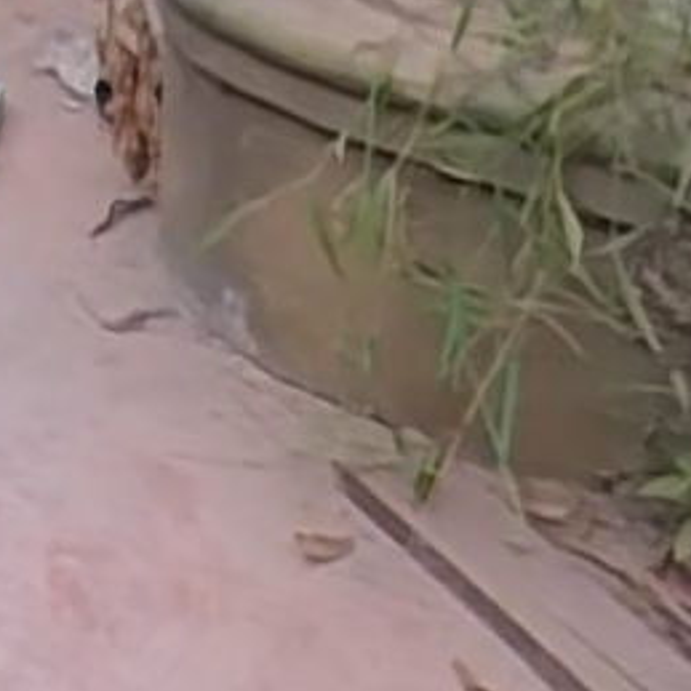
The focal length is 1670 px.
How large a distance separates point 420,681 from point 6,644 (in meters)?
0.208

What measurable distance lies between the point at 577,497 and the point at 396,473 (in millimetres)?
104

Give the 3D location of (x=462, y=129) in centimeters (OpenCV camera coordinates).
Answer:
(5.9, -11.0, 86.2)

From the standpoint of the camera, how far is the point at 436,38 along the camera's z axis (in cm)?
88.4

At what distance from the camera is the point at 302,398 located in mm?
1047

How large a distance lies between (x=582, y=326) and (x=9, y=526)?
338mm

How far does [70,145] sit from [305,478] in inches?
22.62

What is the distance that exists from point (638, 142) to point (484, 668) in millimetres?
267

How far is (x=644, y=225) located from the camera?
0.830 m

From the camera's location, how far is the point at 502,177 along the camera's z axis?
864mm

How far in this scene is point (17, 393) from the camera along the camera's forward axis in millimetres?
1027

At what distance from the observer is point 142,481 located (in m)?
0.957

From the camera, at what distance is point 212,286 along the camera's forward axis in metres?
1.103

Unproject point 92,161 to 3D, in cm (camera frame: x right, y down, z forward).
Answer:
(-20.9, -15.2, 137.3)

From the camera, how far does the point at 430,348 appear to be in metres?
0.911

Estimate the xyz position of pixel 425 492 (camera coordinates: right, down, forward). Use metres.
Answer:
(0.043, 0.080, 0.905)

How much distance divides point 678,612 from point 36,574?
334 millimetres

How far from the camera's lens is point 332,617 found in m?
0.847
